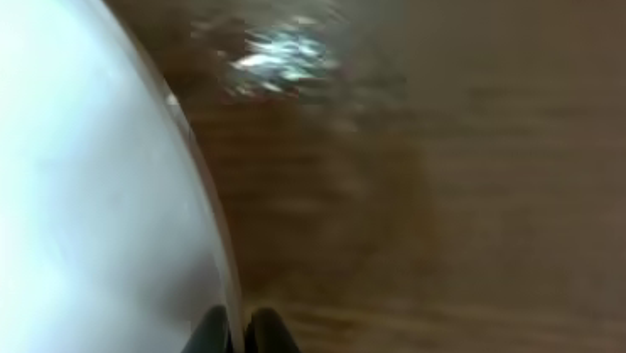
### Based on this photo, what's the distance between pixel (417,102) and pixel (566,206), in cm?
Close to 9.4 cm.

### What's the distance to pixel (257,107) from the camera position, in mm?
The depth is 281 mm.

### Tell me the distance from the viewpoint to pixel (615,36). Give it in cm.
Its depth is about 28.9 cm.

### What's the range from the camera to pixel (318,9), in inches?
That's 10.9 in.

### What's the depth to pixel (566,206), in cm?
It's 30.1 cm away.

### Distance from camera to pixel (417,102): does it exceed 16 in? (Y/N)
N

